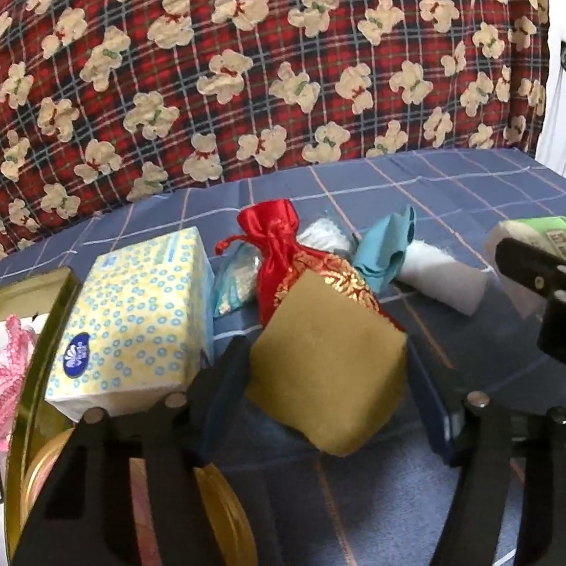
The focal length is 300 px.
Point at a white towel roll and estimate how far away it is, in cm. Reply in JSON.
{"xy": [445, 280], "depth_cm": 18.7}
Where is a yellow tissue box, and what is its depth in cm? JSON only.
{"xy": [138, 332], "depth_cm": 12.1}
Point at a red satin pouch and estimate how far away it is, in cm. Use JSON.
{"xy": [271, 224], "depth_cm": 17.3}
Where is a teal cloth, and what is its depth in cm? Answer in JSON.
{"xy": [380, 253], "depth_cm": 18.8}
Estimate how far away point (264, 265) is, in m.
0.169
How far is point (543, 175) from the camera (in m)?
0.393
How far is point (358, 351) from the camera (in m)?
0.109
